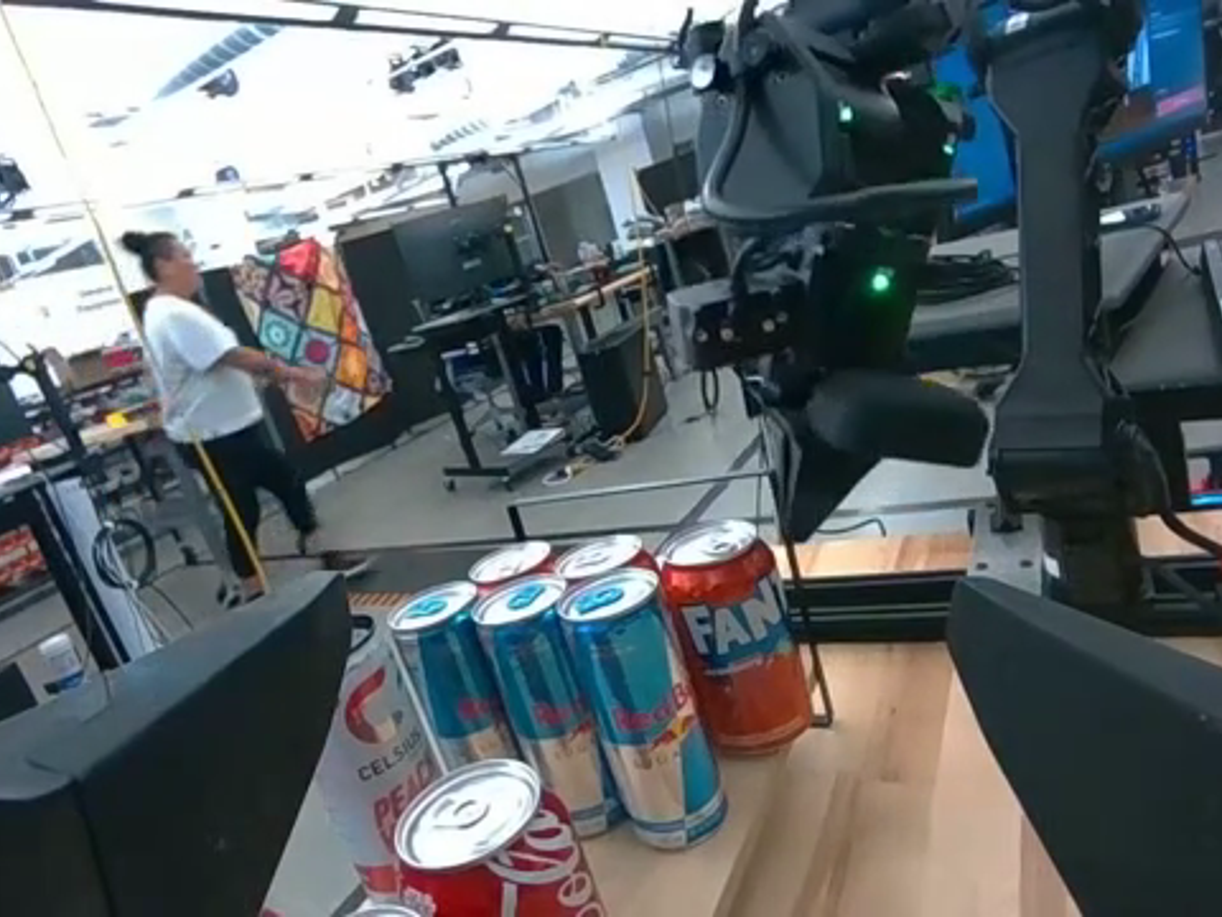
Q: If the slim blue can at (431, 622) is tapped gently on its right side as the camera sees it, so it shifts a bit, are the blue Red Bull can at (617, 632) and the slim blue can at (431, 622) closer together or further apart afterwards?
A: further apart
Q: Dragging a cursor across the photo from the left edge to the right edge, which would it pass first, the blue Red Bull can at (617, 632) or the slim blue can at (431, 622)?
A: the slim blue can
